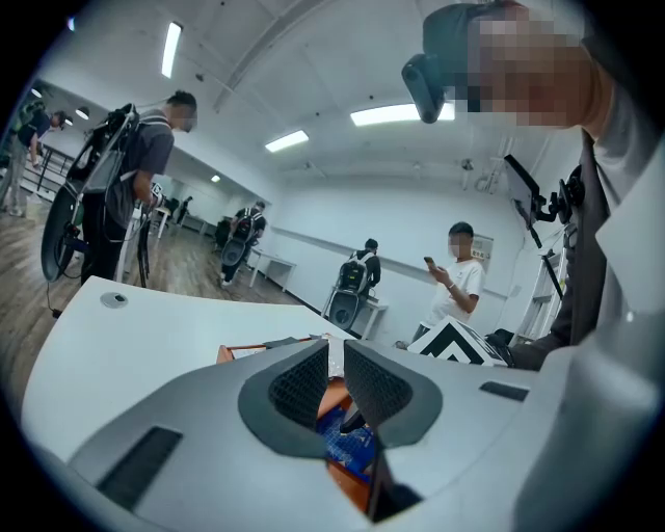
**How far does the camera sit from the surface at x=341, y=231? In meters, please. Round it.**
about 3.06 meters

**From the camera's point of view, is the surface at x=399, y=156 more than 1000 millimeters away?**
yes

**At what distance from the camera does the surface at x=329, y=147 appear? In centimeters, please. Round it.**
about 278 centimeters

